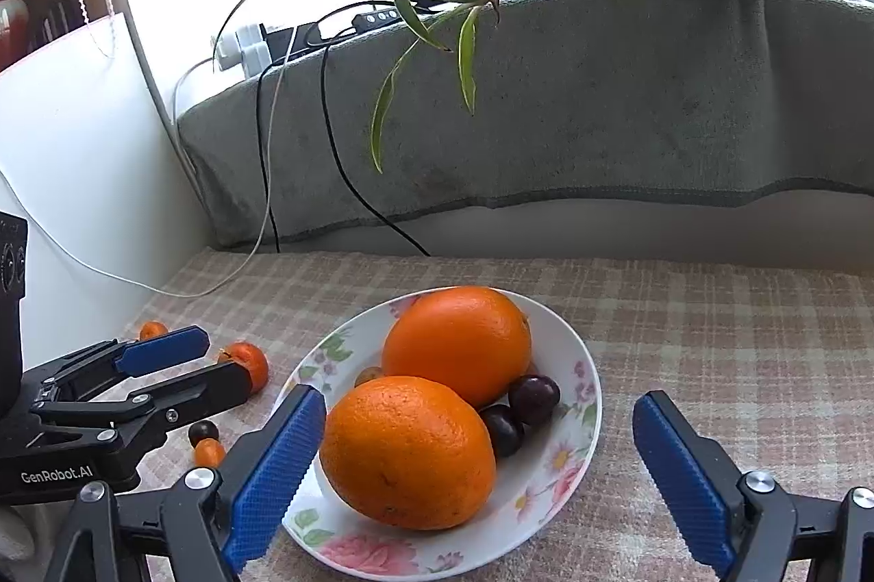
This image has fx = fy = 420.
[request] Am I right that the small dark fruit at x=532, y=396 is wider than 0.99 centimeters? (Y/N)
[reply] Y.
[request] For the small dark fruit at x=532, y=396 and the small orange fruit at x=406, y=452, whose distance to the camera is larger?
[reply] The small dark fruit.
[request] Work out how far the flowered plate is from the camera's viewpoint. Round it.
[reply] About 17 centimeters.
